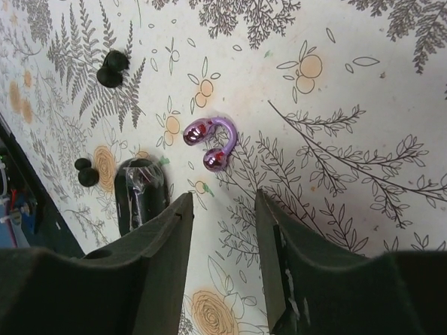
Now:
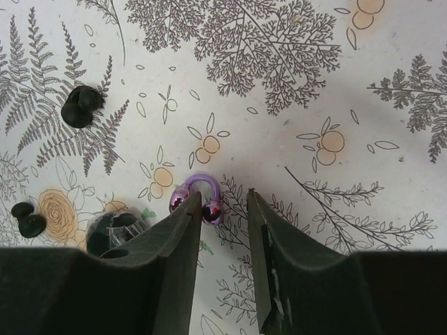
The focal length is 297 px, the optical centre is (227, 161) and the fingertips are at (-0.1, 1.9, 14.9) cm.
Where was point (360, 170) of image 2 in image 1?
[339, 94]
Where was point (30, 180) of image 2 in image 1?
[87, 139]
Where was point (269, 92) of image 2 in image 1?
[250, 26]
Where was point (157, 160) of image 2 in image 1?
[168, 110]
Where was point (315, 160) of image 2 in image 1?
[295, 90]
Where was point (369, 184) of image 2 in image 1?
[350, 109]
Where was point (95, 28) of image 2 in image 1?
out of view
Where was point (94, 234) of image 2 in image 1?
[117, 175]
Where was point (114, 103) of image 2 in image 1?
[136, 63]
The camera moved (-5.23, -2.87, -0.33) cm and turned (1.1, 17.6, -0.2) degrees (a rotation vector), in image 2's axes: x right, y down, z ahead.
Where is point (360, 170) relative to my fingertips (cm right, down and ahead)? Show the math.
Match in image 1: (339, 94)
Lens distortion: small
Without the rotation = (339, 94) rotated by (-1.1, -17.6, 0.2) degrees = (243, 104)
Disparity in x = 243 - 360 = -117 px
Pixels from centre = 243 - 227 = 16 px
Depth = (focal length * move right - pixels from centre * move ahead) / disparity = (297 * (-5.23) - 16 * (-0.33)) / (-117) = (-1553.31 - (-5.28)) / (-117) = -1548.03 / (-117) = 13.2 cm
Right of the camera = (x - centre x) * depth / focal length = (360 - 227) * 13.2 / 297 = 5.9 cm
Down from the camera = (y - centre y) * depth / focal length = (170 - 161) * 13.2 / 297 = 0.4 cm
Offset = (right, down, depth) - fingertips = (5.9, 0.4, 13.2) - (-0.1, 1.9, 14.9) = (6.0, -1.5, -1.7) cm
Would the fingertips close on that exact spot? no
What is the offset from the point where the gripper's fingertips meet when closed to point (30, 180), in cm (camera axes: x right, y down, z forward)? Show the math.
Match in image 1: (87, 139)
Lens distortion: small
Without the rotation = (87, 139) rotated by (-1.1, -17.6, 0.2) degrees = (-48, 140)
Disparity in x = -48 - 30 = -78 px
Pixels from centre = -48 - 227 = -275 px
Depth = (focal length * move right - pixels from centre * move ahead) / disparity = (297 * (-5.23) - (-275) * (-0.33)) / (-78) = (-1553.31 - 90.75) / (-78) = -1644.06 / (-78) = 21.1 cm
Right of the camera: about -14.2 cm
Down from the camera: about 1.4 cm
Offset = (right, down, depth) - fingertips = (-14.2, 1.4, 21.1) - (-0.1, 1.9, 14.9) = (-14.1, -0.5, 6.2) cm
Would the fingertips close on that exact spot? no
